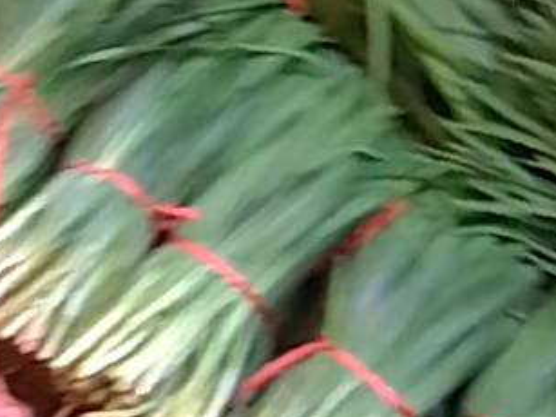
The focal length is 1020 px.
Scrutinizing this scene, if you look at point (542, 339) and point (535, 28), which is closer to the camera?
point (542, 339)

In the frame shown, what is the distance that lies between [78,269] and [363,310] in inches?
7.99

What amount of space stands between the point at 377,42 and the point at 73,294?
304 millimetres

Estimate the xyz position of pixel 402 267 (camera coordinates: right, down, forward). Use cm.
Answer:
(8.9, 4.3, 73.9)

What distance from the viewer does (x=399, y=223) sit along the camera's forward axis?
77.6 cm

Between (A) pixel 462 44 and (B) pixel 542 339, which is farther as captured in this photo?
(A) pixel 462 44

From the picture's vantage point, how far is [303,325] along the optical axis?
2.710 feet

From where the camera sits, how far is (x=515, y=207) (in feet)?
2.582

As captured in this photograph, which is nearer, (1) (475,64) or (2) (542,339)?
(2) (542,339)

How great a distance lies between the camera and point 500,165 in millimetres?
797

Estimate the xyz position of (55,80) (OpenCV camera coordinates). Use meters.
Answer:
(-0.168, -0.096, 0.766)

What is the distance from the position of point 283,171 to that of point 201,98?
85mm

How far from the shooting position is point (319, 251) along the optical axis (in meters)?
0.773

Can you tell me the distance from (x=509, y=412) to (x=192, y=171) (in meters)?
0.285

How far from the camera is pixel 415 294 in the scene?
2.353 feet

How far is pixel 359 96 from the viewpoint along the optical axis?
0.783 metres

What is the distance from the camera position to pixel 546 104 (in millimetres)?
806

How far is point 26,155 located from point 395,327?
301 mm

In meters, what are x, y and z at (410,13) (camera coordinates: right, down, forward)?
(0.105, -0.155, 0.845)

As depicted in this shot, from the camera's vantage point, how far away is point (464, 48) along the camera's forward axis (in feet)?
2.721

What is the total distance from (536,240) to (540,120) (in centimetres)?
9.4
